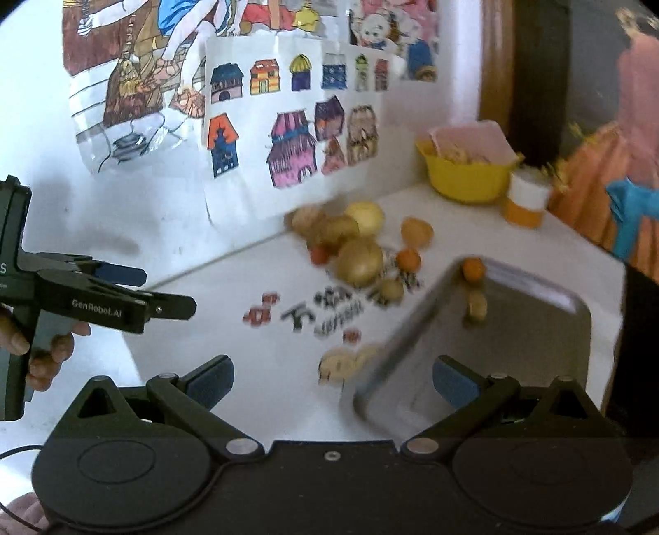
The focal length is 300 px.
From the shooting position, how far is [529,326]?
304 millimetres

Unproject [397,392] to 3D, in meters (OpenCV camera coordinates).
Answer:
(0.057, 0.097, 0.258)

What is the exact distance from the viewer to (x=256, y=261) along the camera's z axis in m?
0.416

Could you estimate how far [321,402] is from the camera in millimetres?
253

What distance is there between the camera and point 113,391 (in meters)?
0.066

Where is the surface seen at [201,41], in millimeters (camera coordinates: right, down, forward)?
(-151, -278, 249)

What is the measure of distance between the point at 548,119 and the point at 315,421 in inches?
34.87

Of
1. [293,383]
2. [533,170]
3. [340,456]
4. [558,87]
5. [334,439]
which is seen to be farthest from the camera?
[558,87]

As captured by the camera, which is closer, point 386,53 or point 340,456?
point 340,456

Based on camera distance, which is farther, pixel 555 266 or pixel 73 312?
pixel 555 266

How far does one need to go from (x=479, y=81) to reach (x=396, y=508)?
2.480 feet

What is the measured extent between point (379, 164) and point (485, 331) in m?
0.369

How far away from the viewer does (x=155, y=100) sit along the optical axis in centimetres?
25.8

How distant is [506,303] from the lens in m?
0.339

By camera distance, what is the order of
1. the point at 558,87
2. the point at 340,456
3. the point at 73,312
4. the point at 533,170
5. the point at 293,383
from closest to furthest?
1. the point at 340,456
2. the point at 73,312
3. the point at 293,383
4. the point at 533,170
5. the point at 558,87

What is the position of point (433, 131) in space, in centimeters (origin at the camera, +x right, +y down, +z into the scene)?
(19.3, -28.8, 51.4)

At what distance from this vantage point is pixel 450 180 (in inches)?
20.58

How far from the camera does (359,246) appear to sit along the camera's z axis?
1.163 ft

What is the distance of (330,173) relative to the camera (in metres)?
0.462

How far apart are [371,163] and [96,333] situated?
51.6 cm

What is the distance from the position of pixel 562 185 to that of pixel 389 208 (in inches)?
12.24

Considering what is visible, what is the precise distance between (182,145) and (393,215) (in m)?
0.361

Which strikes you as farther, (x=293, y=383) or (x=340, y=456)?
(x=293, y=383)
